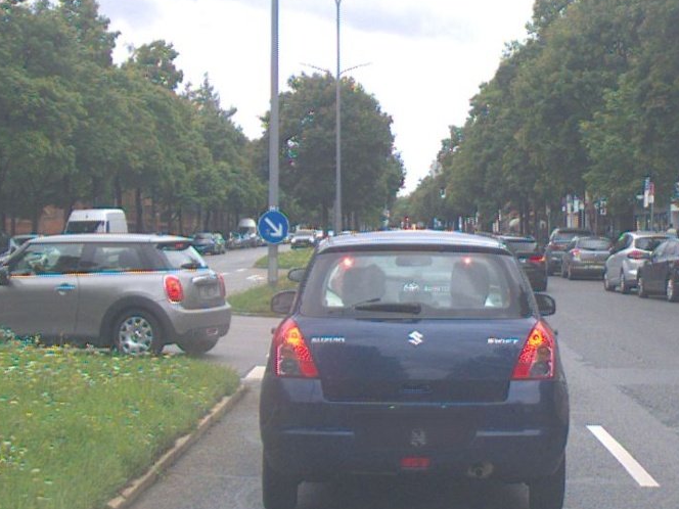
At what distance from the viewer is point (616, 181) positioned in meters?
58.4

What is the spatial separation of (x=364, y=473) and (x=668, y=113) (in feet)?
123

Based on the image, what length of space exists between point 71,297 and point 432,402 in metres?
11.2

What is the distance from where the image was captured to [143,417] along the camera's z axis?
1090cm

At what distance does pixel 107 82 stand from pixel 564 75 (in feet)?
74.8

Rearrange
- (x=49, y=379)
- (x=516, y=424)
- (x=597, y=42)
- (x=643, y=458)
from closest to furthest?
(x=516, y=424), (x=643, y=458), (x=49, y=379), (x=597, y=42)

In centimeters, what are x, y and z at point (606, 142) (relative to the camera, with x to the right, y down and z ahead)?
(933, -371, 5705)

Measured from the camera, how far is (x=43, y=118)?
65705mm

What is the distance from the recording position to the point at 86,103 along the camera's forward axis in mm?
75659

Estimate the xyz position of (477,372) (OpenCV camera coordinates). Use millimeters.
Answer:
(722, 591, 8628)

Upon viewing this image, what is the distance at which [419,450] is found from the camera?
8519 mm

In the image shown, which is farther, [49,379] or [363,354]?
[49,379]

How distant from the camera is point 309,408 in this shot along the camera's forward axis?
8602 millimetres

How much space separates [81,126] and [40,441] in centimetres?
6801

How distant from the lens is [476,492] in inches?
344

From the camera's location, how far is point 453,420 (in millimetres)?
8641

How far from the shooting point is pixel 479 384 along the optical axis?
8598 mm

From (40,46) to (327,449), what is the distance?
55.9 m

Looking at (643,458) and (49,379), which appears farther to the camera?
(49,379)

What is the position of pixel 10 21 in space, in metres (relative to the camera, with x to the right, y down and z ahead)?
(-12.57, -8.50, 64.43)

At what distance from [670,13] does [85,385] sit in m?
26.8

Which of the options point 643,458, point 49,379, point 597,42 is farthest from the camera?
point 597,42
